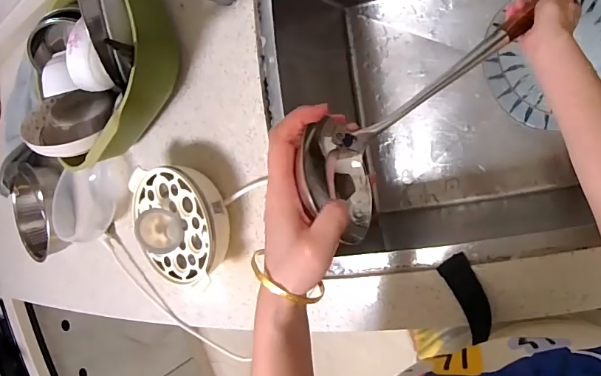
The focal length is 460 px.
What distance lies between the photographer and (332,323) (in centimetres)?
55.8

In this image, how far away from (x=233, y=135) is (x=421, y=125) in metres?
0.287

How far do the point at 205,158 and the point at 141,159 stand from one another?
0.158 m

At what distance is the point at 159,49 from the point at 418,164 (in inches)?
16.16

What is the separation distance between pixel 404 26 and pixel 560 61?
0.358 meters

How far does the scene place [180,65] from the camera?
0.615 meters

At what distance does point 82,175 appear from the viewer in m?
0.777

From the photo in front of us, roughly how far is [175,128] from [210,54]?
0.393 feet

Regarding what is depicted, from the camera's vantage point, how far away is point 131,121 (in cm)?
57.3

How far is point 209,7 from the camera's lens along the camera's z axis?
58.3cm

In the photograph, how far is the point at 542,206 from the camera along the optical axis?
587mm

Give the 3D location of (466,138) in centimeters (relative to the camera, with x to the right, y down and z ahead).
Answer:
(24.2, -7.3, 63.4)

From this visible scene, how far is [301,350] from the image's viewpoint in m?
0.361

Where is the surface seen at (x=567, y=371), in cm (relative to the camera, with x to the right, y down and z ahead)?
(15.8, 12.3, 23.7)

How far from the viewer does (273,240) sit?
1.042 ft

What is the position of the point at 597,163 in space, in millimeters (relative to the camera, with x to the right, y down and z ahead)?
(223, -17, 294)

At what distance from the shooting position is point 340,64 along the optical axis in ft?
2.261
